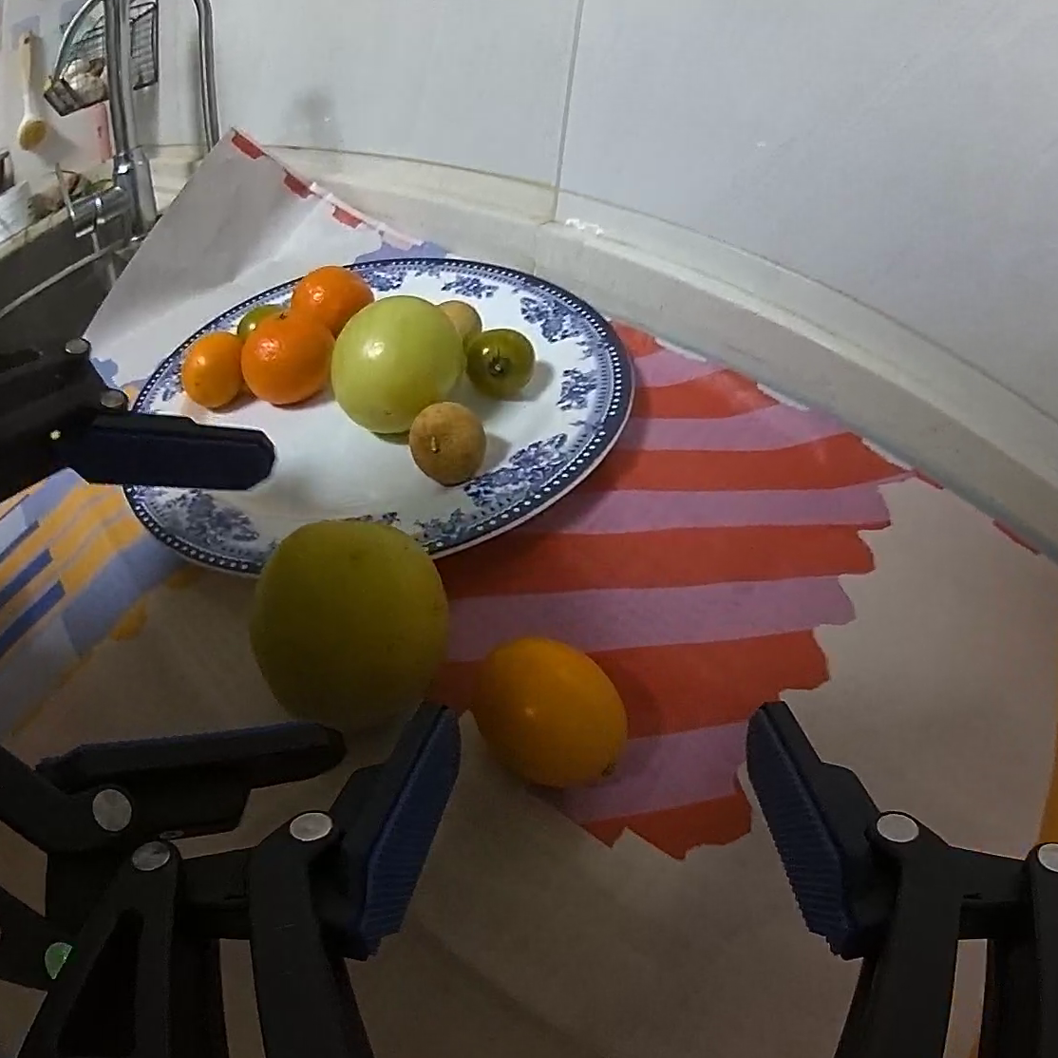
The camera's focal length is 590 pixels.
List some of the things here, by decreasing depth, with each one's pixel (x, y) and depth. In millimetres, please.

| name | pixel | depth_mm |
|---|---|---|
| orange tangerine | [333, 293] | 217 |
| small green fruit | [500, 362] | 211 |
| blue and white plate | [544, 441] | 201 |
| orange tangerine | [285, 359] | 192 |
| orange tangerine | [211, 368] | 190 |
| green apple | [397, 357] | 176 |

